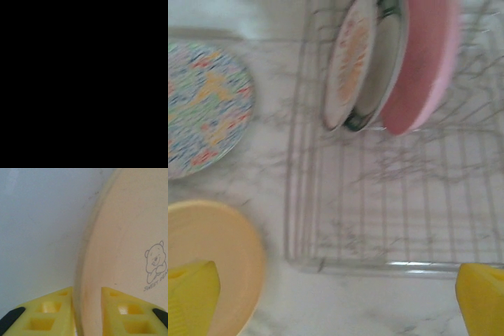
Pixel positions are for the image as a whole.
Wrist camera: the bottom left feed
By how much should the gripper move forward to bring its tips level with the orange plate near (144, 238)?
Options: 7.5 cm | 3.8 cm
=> 3.8 cm
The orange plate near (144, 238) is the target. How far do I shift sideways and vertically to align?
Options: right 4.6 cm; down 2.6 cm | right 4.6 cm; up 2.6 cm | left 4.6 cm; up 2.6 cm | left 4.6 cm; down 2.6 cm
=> right 4.6 cm; up 2.6 cm
